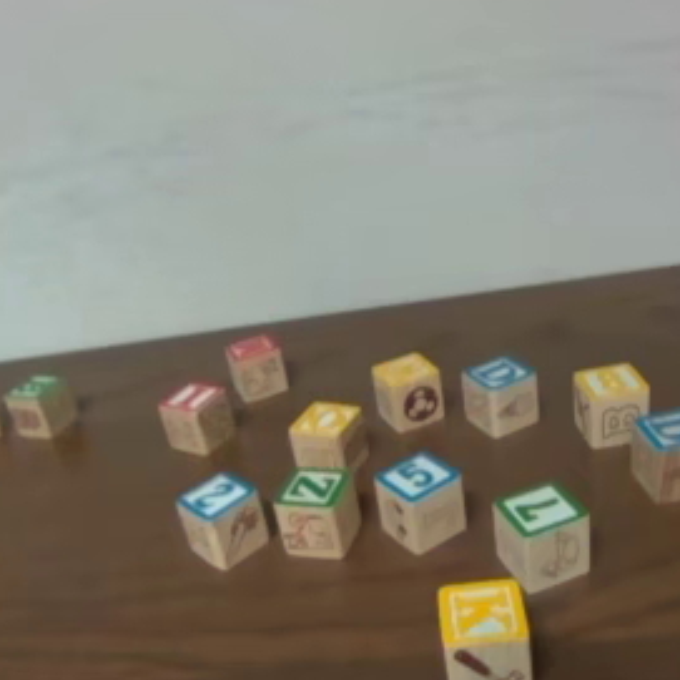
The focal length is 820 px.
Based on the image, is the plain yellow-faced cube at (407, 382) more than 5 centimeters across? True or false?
False.
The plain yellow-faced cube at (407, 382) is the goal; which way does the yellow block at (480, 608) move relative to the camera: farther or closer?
farther
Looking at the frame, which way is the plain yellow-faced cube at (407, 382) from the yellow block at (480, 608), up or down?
up
